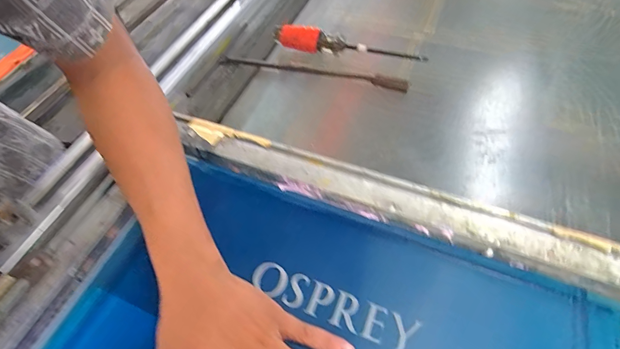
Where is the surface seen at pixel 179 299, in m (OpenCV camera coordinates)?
(-0.103, 0.098, 0.274)

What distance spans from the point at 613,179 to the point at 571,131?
2.60 inches

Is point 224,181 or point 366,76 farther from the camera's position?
point 366,76

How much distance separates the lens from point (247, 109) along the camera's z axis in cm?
45.9

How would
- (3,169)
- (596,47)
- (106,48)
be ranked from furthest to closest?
(596,47)
(3,169)
(106,48)

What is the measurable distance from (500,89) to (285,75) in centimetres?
28.5

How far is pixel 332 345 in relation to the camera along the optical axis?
288mm

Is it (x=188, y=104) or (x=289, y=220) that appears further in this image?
(x=188, y=104)

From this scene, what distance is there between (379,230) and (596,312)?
7.49 inches

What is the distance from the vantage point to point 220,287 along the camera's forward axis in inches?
11.11

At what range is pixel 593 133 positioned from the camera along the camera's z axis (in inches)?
16.43

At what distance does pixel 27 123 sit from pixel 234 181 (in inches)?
11.44

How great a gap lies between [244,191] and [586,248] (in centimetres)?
33.2

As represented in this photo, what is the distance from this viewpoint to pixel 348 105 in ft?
1.524

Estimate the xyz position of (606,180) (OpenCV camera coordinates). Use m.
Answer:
(0.319, 0.006, 0.392)

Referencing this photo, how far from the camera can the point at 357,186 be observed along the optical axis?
0.364m

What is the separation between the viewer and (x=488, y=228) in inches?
12.88

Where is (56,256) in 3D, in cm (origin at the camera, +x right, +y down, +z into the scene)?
(-23.7, 7.7, 32.0)

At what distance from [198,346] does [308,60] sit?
396mm

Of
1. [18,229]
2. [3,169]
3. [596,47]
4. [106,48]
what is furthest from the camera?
[596,47]

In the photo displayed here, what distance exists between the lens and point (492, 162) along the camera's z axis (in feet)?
1.338

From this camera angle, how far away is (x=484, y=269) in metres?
0.332

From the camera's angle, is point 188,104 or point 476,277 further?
point 188,104
